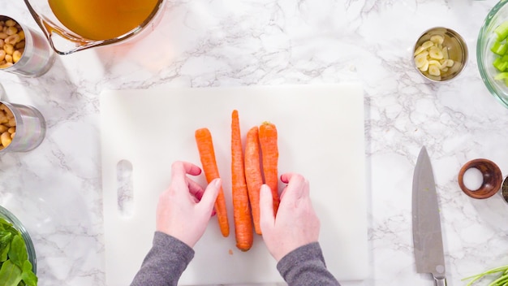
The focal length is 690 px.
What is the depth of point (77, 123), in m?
1.043
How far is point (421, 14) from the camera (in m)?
1.037
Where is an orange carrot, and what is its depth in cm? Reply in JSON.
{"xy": [239, 189], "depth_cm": 100.0}
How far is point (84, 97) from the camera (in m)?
1.042
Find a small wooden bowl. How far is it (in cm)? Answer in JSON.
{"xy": [488, 176], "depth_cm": 102.5}
